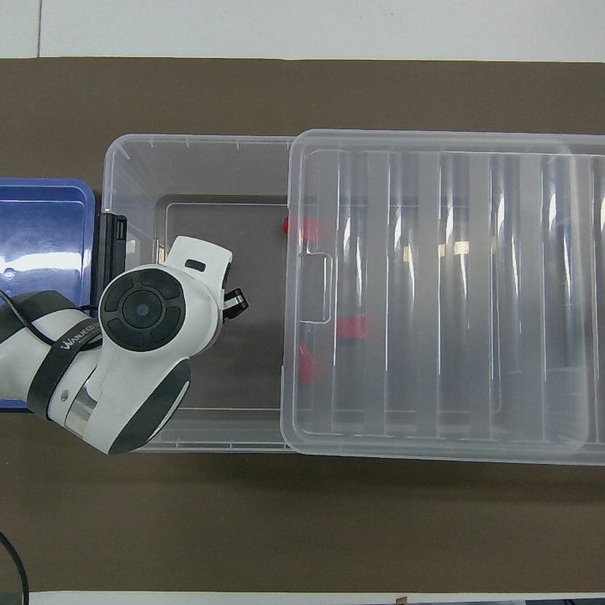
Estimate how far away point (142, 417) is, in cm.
50.0
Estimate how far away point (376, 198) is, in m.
0.698
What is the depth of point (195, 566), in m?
0.815
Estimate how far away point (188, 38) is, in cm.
90.8
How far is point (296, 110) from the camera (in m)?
0.890
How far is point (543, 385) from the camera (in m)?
0.676
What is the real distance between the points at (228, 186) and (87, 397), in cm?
47.4
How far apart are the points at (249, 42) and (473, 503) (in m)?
0.774
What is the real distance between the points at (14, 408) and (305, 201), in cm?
51.1
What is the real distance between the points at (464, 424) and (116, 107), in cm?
68.0
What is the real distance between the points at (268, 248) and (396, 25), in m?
0.413
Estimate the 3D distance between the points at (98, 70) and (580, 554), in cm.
100.9
